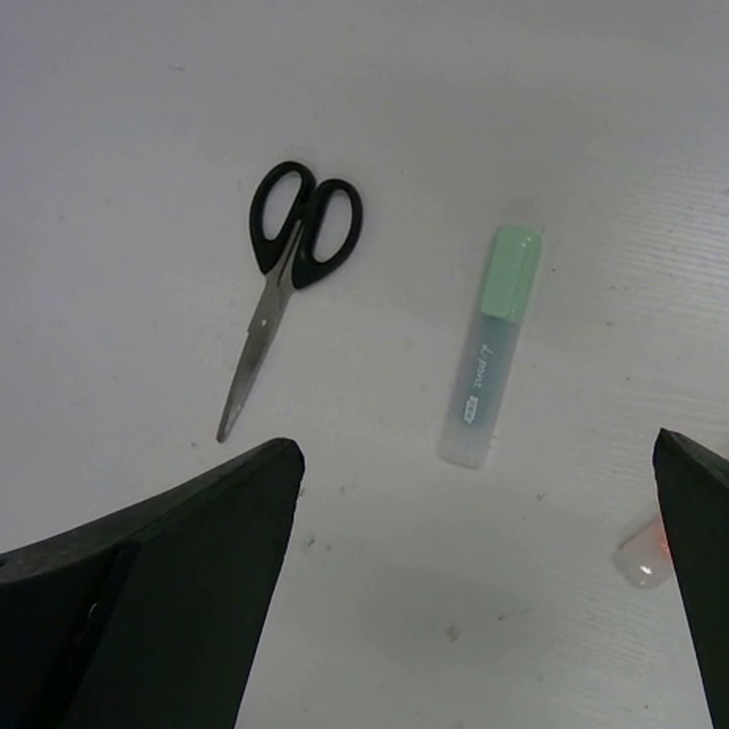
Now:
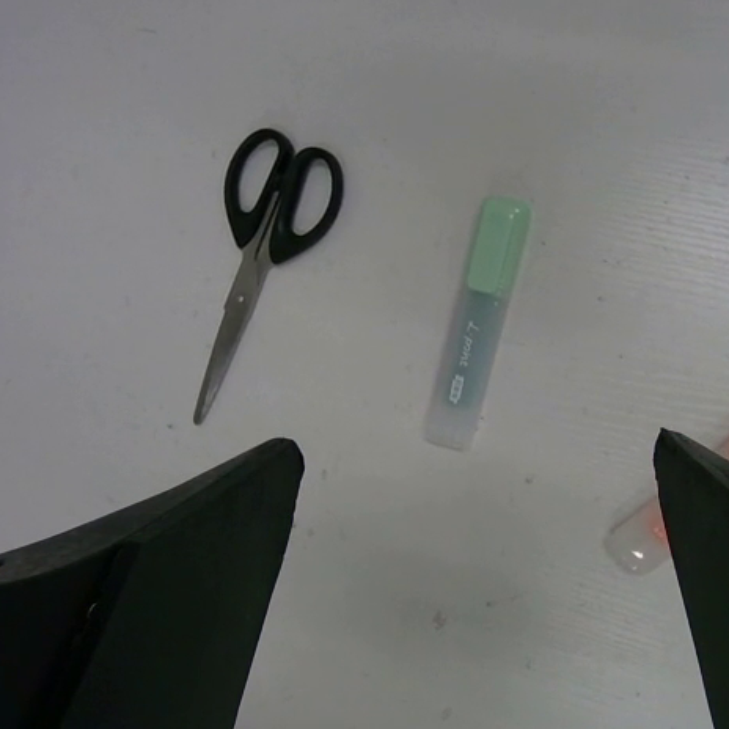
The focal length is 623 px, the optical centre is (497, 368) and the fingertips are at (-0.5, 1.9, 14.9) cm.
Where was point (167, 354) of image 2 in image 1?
[191, 374]
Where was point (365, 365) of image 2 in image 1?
[382, 385]
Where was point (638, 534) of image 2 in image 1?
[647, 550]
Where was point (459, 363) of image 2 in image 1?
[473, 384]
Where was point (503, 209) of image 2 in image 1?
[516, 238]
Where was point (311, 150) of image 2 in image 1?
[333, 181]
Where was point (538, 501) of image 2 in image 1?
[549, 518]
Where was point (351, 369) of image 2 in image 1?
[369, 390]
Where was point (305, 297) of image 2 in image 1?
[325, 320]
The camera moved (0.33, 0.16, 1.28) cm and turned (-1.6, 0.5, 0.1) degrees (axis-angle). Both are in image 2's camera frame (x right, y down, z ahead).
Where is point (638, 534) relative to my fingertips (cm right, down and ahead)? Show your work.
In image 1: (647, 550)
Lens distortion: small
Without the rotation = (647, 550) rotated by (1.6, -0.5, -0.1) degrees = (640, 531)
Disparity in y = 531 - 534 = -3 px, too small to triangulate
Depth ≈ 28.0 cm
Right of the camera = (x - centre x) * depth / focal length = (638 - 497) * 28.0 / 623 = 6.3 cm
Down from the camera = (y - centre y) * depth / focal length = (534 - 368) * 28.0 / 623 = 7.5 cm
From the fingertips = (right, down, depth) - fingertips = (6.3, 7.5, 28.0) - (-0.5, 1.9, 14.9) = (6.8, 5.6, 13.1) cm
If I closed now, would that point be between the fingertips? no
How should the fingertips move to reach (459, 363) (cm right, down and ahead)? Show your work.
In image 1: (473, 384)
Lens distortion: small
Without the rotation = (473, 384) rotated by (1.6, -0.5, -0.1) degrees = (468, 367)
Disparity in x = 468 - 459 = 9 px, too small to triangulate
Depth ≈ 29.4 cm
Right of the camera = (x - centre x) * depth / focal length = (459 - 497) * 29.4 / 623 = -1.8 cm
Down from the camera = (y - centre y) * depth / focal length = (363 - 368) * 29.4 / 623 = -0.2 cm
From the fingertips = (right, down, depth) - fingertips = (-1.8, -0.2, 29.4) - (-0.5, 1.9, 14.9) = (-1.3, -2.1, 14.5) cm
If I closed now, would that point be between the fingertips? no
